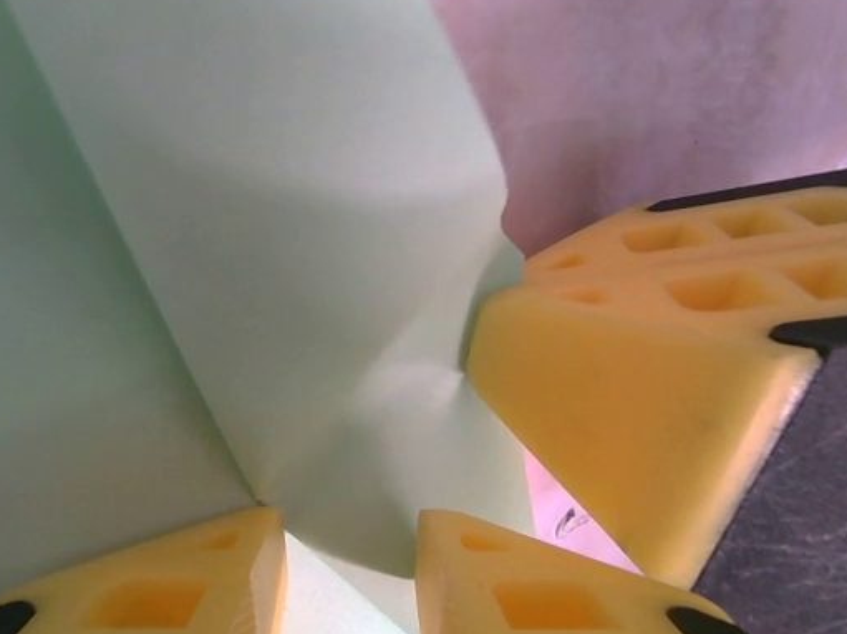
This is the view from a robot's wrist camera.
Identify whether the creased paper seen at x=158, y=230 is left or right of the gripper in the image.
Left

